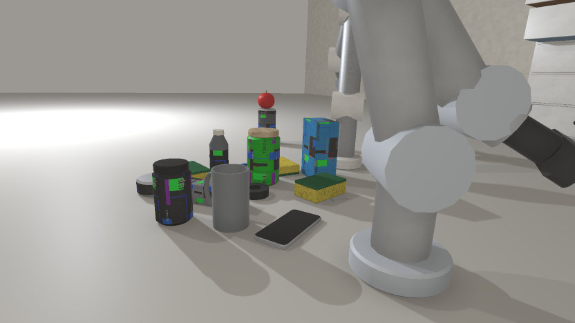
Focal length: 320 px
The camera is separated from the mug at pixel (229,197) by 54.7 centimetres.
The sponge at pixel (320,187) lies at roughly 70.5 centimetres from the camera.
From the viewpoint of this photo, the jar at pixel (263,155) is 78.4 centimetres away.
